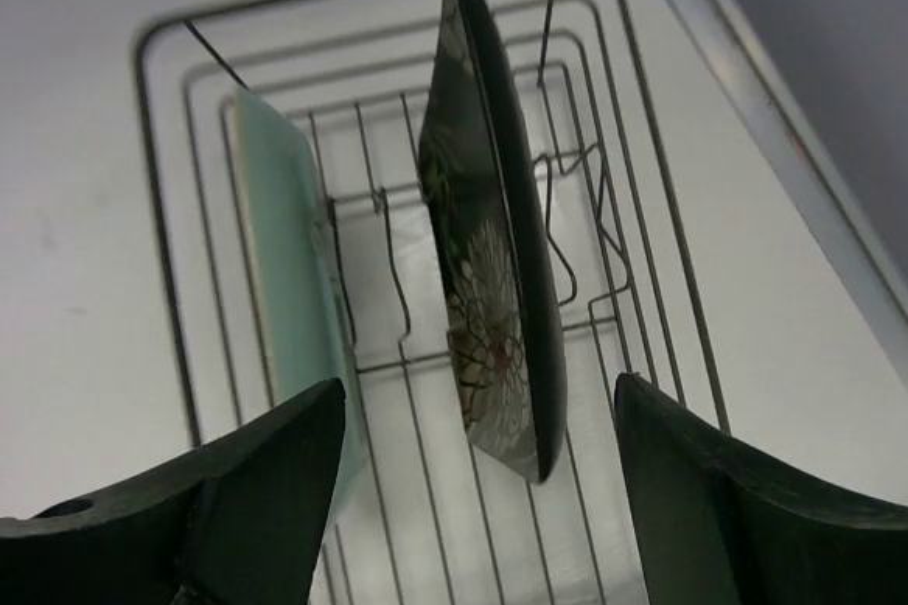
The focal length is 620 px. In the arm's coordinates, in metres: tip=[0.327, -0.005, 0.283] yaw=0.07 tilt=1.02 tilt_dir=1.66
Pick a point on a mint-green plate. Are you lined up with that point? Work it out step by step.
Mint-green plate: at (296, 260)
Where the gripper would land if lowered straight down: (503, 396)
Offset right in the picture ~ -0.089 m
Offset up in the picture ~ 0.060 m
Picture right, in the arm's axes = (cos(yaw), sin(yaw)) = (cos(0.07), sin(0.07)) = (0.998, 0.070)
Picture up, in the arm's axes = (-sin(yaw), cos(yaw)) = (-0.070, 0.998)
Move = offset right * picture right + offset up * picture up = -0.089 * (0.998, 0.070) + 0.060 * (-0.070, 0.998) = (-0.093, 0.054) m
Goal = tip + move = (0.327, -0.005) + (-0.093, 0.054) = (0.234, 0.049) m
Distance to move = sqrt((-0.093)**2 + 0.054**2) = 0.108 m
Lined up (within 0.02 m)? 0.108 >= 0.02, so no
